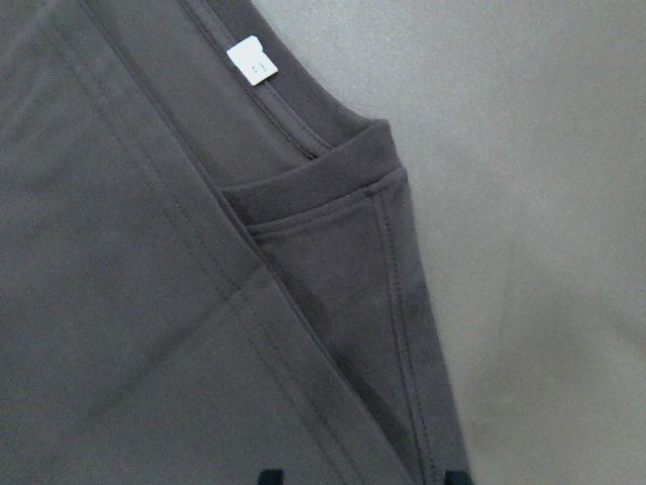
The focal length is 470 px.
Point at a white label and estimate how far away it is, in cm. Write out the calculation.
Position in the image: (245, 55)
Endpoints: (239, 42), (264, 78)
Size in pixels = √((264 - 239)² + (78 - 42)²) = 44 px
True size ≈ 1.9 cm
Distance from the camera = focal length × true size / size in pixels = 470 × 1.9 / 44 = 20.3 cm
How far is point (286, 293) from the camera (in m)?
0.180
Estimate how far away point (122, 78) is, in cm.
19.8
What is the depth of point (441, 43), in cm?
17.9
